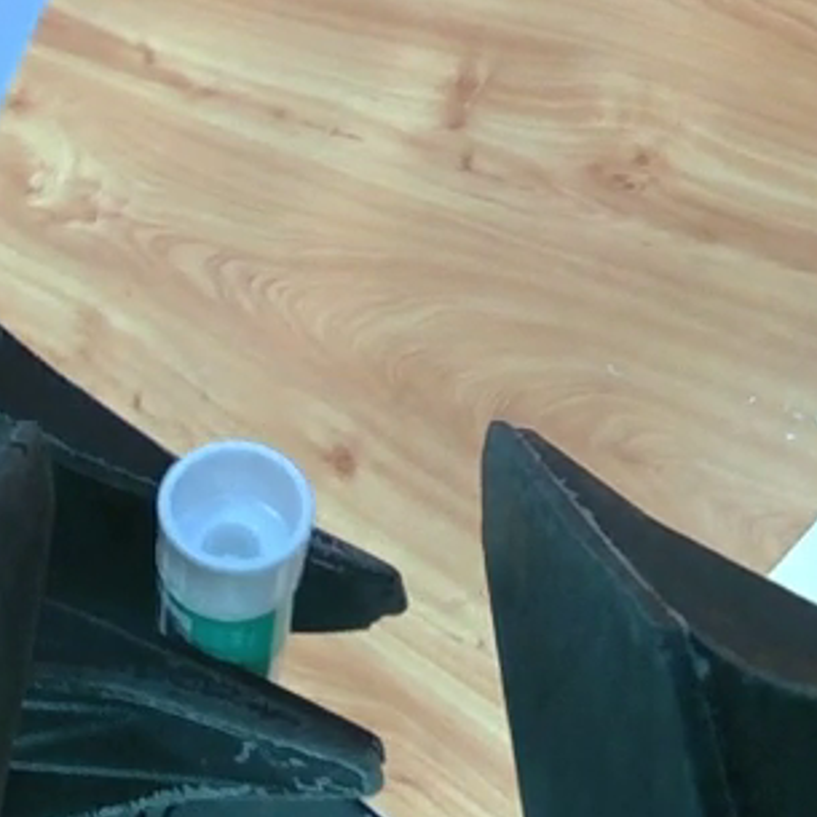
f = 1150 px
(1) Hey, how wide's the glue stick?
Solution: Around 1.8 cm
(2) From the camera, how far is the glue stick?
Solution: Around 14.7 cm
